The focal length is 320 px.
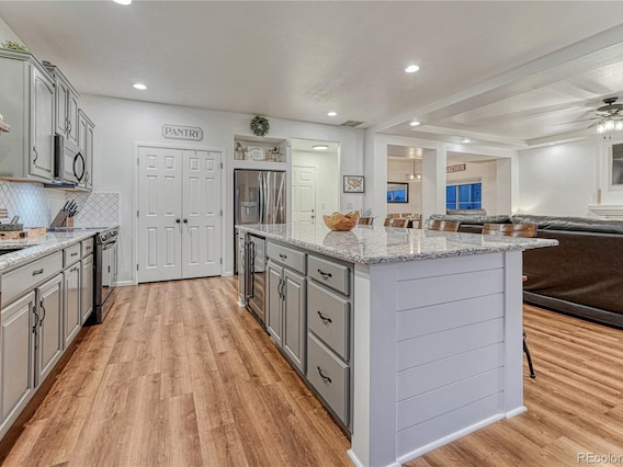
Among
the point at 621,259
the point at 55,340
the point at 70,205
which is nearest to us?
the point at 55,340

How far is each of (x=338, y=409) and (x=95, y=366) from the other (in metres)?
1.74

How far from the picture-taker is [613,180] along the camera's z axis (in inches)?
276

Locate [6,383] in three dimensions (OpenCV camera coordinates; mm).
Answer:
(-1321, 647, 1342)

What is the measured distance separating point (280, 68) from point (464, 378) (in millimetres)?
3576

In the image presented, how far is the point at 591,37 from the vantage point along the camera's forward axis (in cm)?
326

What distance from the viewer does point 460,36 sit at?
10.4 feet

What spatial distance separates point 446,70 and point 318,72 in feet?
5.02

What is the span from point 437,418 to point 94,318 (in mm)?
3016

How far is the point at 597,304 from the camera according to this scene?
309 centimetres

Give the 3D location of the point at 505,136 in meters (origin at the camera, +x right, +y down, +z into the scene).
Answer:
(4.32, -2.17, 7.45)

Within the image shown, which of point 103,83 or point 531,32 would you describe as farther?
point 103,83

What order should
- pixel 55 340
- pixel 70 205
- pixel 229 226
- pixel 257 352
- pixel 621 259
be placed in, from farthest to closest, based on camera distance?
pixel 229 226, pixel 70 205, pixel 621 259, pixel 257 352, pixel 55 340

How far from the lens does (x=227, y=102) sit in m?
4.84

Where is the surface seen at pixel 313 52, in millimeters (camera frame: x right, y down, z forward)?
(12, -1898, 3391)

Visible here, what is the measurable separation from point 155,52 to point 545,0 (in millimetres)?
3527

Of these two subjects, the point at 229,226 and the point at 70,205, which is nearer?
the point at 70,205

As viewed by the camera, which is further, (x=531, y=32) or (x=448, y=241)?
(x=531, y=32)

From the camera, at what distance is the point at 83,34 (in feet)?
9.66

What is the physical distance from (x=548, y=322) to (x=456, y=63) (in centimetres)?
289

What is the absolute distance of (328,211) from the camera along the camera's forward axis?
287 inches

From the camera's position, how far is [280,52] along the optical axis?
11.1 feet

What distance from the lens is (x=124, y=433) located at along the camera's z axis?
1.53 metres
